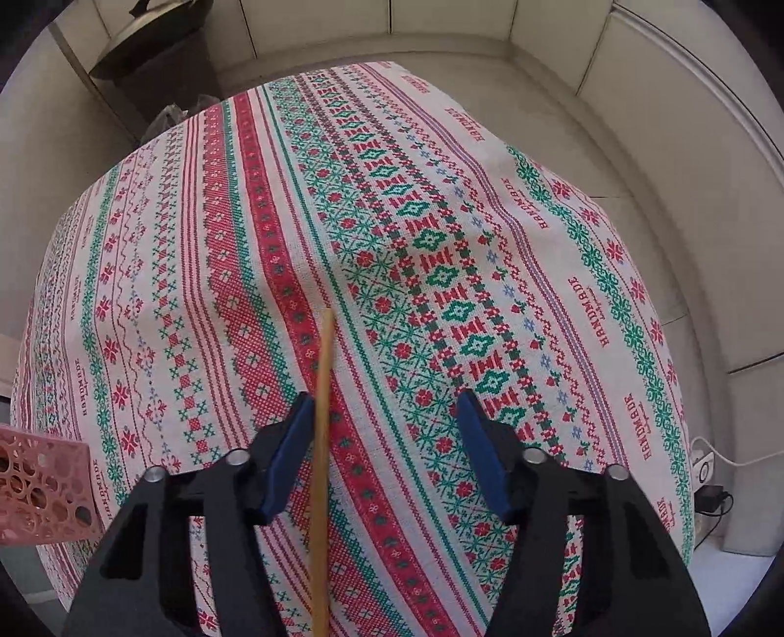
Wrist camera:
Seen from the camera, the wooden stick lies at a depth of 101 millimetres.
